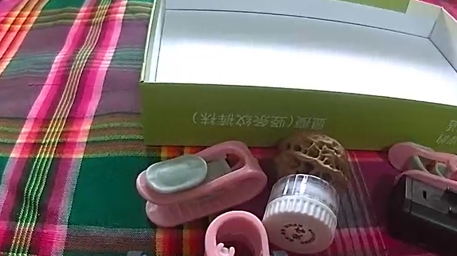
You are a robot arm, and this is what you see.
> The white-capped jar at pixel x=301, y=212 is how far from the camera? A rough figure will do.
12 centimetres
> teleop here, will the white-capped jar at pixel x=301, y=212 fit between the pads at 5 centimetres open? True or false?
True
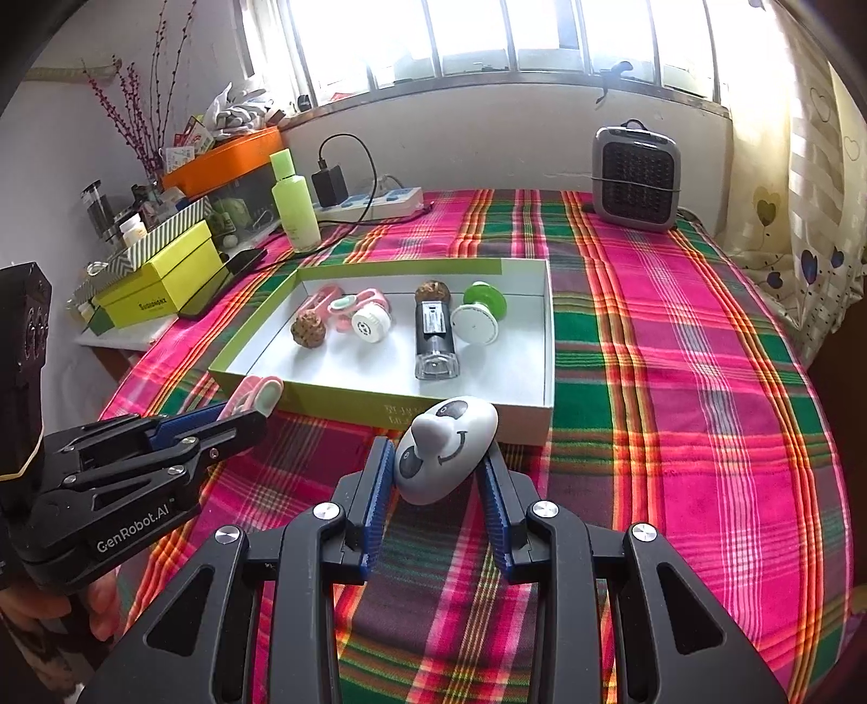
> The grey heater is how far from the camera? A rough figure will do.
29 centimetres
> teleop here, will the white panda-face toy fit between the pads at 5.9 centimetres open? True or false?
True
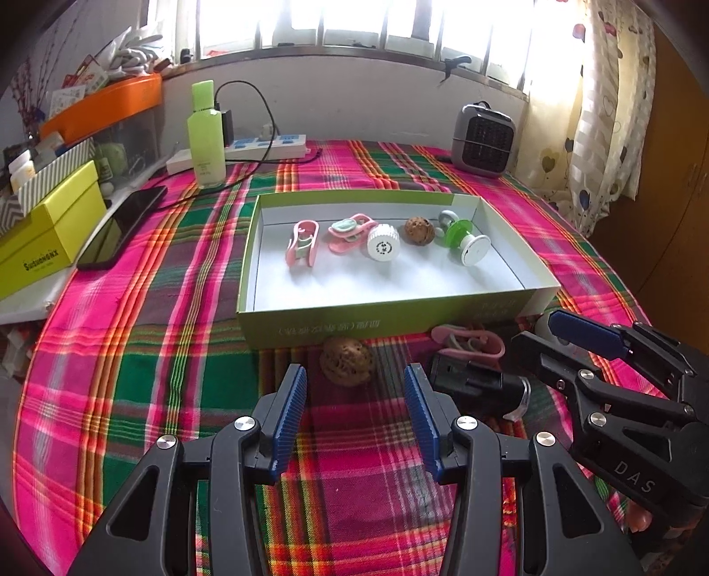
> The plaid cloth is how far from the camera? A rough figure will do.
15 centimetres
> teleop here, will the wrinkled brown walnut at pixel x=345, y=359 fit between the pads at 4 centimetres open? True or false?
True
